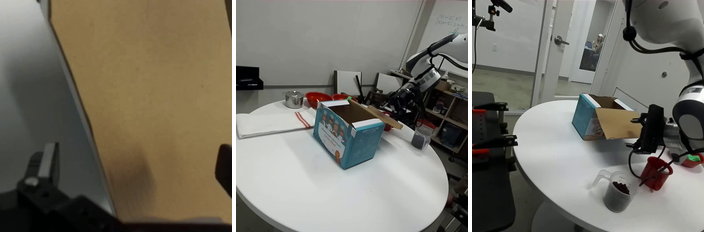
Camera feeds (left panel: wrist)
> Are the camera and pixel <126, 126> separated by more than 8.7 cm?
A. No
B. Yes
B.
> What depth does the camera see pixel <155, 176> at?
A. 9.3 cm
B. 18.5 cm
B.
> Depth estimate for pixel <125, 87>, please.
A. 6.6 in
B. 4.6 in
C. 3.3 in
A.
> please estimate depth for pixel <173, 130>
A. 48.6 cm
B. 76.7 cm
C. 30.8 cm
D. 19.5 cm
D.
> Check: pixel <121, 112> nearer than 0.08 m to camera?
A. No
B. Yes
A.
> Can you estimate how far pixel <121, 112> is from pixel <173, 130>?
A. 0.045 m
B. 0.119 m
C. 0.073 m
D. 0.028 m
A.
